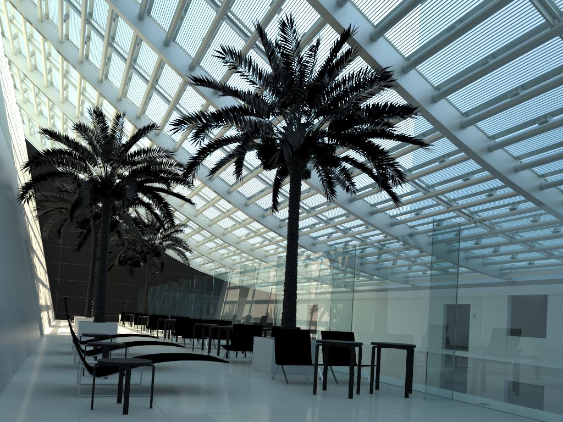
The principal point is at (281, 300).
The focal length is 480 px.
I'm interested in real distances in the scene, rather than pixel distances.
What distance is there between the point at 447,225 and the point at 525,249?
1.26 m

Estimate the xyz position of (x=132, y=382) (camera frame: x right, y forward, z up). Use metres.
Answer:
(-2.15, 6.94, -1.20)

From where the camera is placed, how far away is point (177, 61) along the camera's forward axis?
47.3 ft

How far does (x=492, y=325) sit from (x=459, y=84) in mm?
5952

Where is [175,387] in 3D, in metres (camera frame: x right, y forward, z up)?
(-1.49, 6.71, -1.23)

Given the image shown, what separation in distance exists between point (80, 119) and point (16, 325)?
19.6 meters

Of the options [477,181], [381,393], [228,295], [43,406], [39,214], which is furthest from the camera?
[39,214]

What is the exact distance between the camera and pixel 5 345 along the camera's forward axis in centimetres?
660

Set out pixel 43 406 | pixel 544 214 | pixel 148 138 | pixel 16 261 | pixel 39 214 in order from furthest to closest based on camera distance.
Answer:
1. pixel 148 138
2. pixel 39 214
3. pixel 16 261
4. pixel 544 214
5. pixel 43 406

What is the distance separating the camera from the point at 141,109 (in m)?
18.9

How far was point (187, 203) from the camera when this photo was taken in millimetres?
26906

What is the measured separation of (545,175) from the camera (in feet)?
39.8

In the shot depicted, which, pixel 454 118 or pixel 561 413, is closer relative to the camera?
pixel 561 413

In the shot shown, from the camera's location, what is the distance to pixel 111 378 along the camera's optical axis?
7244mm

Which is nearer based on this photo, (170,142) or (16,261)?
(16,261)

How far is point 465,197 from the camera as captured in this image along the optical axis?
14.6 m

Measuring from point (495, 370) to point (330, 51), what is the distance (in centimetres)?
678

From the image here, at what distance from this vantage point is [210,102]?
15.0m

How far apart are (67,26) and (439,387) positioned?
753 inches

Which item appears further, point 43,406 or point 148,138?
point 148,138

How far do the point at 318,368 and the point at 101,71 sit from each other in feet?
52.8

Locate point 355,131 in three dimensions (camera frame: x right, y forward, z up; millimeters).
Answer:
(1469, 9524, 3351)

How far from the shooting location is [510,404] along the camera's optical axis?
619 centimetres
